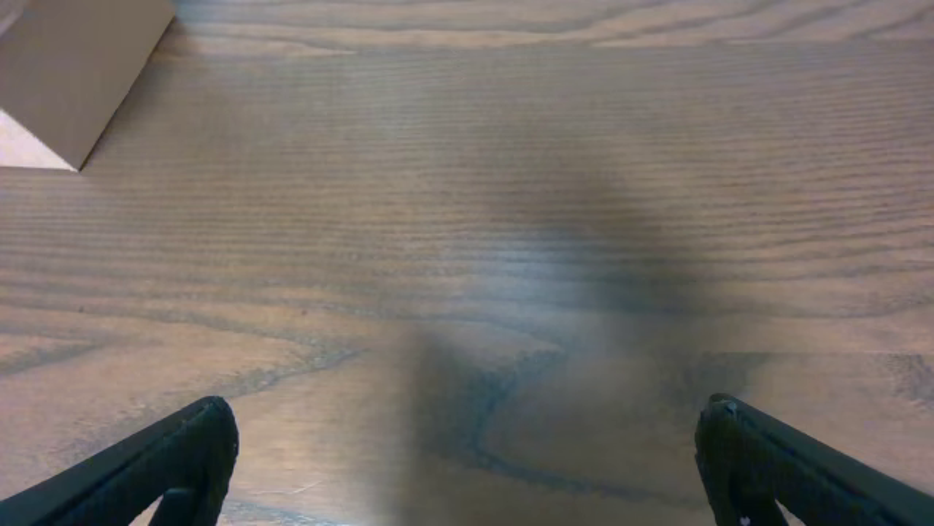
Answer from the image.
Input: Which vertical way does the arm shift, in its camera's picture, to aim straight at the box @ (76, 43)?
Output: Up, in the camera frame.
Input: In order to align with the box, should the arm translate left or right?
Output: Hmm, left.
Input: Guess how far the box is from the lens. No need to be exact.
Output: About 9 inches from the camera.
